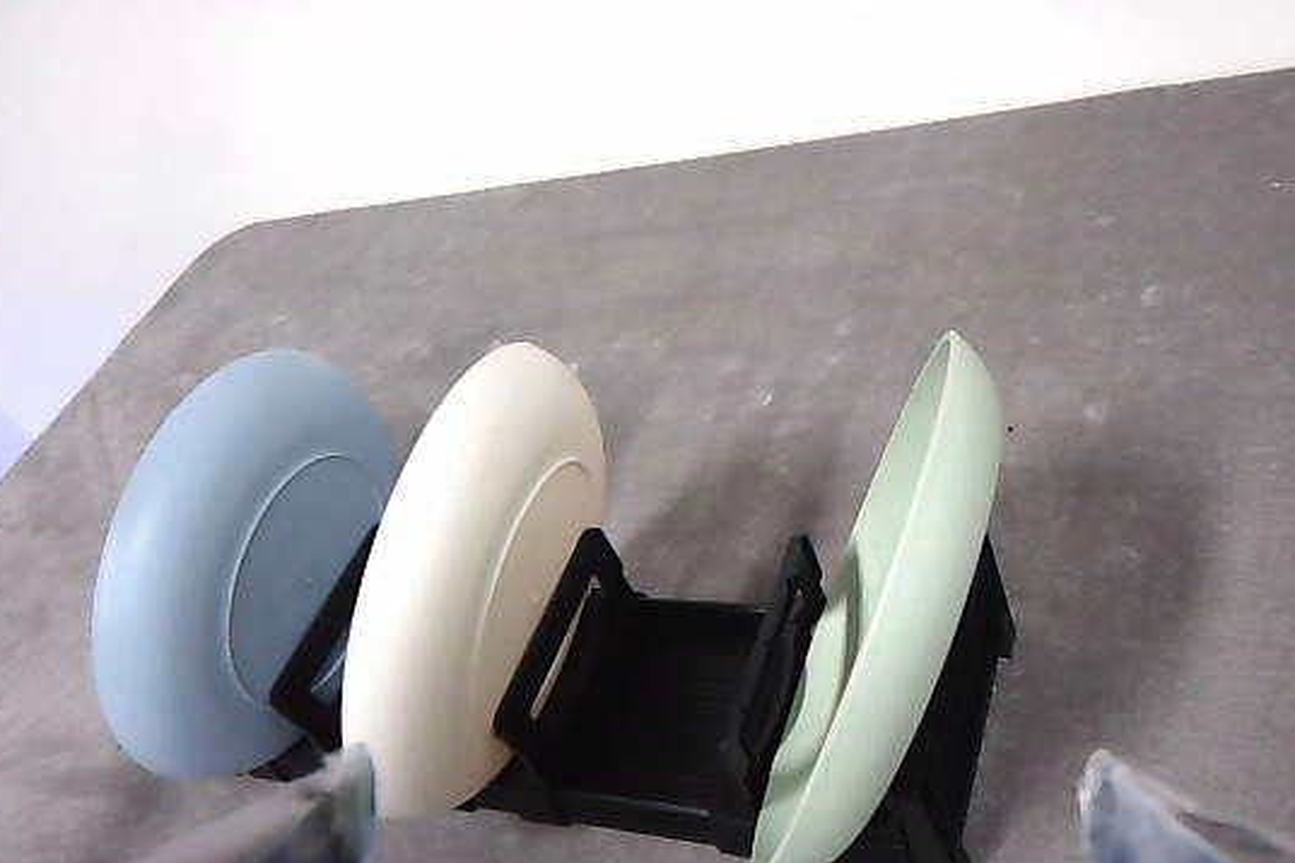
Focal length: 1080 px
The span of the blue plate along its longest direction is 18 centimeters.
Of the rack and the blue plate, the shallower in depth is the blue plate.
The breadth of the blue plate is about 10 centimeters.
